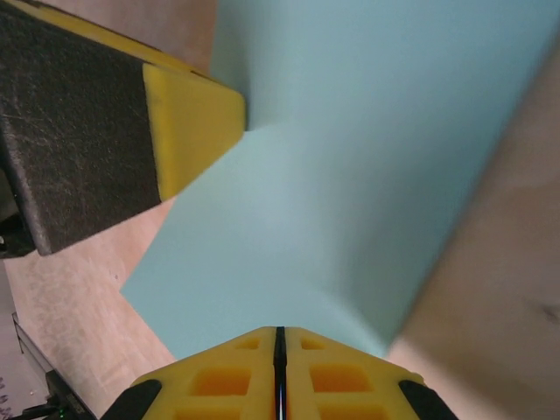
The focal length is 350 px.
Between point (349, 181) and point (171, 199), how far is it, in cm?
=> Approximately 9.6 cm.
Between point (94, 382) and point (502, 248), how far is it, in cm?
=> Approximately 37.0 cm.
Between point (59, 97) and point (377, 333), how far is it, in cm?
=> Approximately 10.1 cm.
